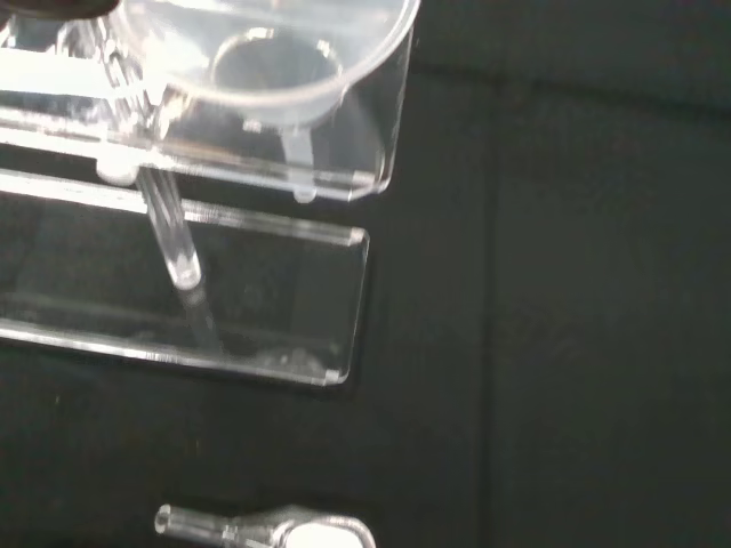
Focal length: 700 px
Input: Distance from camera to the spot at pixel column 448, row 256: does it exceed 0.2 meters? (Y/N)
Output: Y.
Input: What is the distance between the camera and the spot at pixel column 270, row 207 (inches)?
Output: 16.9 inches.
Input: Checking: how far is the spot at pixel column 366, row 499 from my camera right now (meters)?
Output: 0.359 meters.
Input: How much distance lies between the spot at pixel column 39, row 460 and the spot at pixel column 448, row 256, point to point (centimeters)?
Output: 24.9 centimeters.
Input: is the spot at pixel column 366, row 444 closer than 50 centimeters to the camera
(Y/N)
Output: Y.
